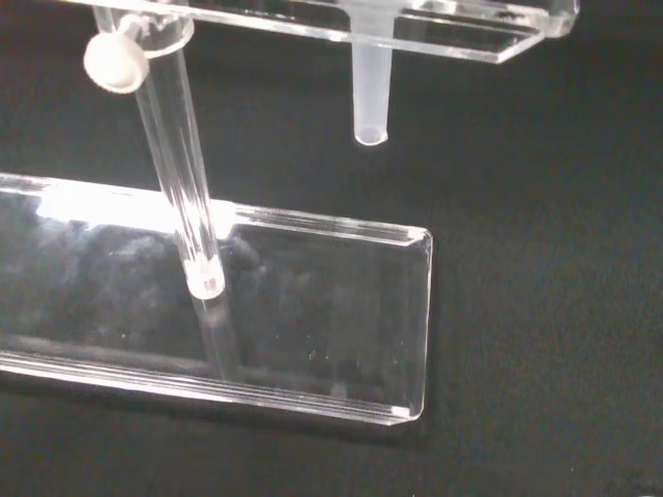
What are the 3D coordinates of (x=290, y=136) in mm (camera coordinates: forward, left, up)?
(348, 24, 62)

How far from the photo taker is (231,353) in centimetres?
26.6

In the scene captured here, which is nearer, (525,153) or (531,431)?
(531,431)

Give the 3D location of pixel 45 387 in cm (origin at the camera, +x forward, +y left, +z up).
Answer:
(25.6, 11.6, -5.6)

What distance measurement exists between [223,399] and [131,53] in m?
0.152

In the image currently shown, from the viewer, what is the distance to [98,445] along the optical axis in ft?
0.800

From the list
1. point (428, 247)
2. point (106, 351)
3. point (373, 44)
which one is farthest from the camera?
point (428, 247)

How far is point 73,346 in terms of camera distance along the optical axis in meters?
0.266

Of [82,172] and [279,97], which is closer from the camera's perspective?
[82,172]

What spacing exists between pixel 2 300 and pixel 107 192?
7.1 cm

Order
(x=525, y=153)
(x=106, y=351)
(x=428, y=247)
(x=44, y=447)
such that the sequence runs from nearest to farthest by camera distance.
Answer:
(x=44, y=447), (x=106, y=351), (x=428, y=247), (x=525, y=153)

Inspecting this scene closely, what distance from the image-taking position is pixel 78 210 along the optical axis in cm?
30.7

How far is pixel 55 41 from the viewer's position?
1.254ft

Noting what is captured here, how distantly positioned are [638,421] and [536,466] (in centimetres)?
4.9

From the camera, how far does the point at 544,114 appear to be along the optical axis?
366 millimetres

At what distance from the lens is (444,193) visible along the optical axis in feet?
1.075

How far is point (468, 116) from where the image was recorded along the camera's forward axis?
363 millimetres

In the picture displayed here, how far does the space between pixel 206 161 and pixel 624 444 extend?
236 mm

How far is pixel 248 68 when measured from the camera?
0.378 meters

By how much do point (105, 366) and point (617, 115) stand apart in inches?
12.05

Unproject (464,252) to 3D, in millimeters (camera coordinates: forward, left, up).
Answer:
(306, -63, -1)

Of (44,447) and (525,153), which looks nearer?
(44,447)

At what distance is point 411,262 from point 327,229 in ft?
0.144
